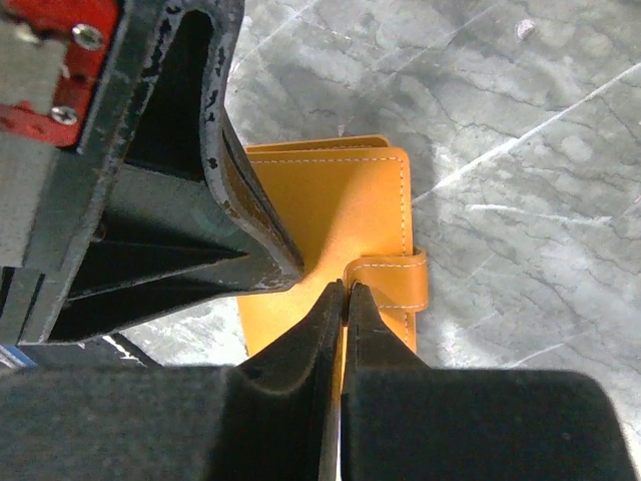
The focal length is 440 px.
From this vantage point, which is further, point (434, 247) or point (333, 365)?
point (434, 247)

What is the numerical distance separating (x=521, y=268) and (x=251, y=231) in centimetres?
9.9

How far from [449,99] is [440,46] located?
0.056 ft

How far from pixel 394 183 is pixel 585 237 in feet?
0.225

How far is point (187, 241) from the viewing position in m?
0.117

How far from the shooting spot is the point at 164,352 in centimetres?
23.7

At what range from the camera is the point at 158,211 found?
0.338ft

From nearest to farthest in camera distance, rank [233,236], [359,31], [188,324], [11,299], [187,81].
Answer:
[187,81], [11,299], [233,236], [359,31], [188,324]

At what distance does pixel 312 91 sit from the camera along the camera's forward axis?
0.525 feet

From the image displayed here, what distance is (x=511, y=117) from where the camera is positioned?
137mm

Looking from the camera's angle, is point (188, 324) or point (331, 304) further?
point (188, 324)

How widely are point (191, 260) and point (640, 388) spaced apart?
16.3cm

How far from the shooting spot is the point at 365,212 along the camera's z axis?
150 millimetres

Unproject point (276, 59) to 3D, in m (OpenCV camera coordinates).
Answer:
(-0.016, -0.066, 0.161)

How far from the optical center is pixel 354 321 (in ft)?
0.348

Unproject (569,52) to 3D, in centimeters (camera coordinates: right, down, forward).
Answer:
(7.6, -5.8, 12.5)

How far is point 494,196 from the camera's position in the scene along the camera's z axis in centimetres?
14.7
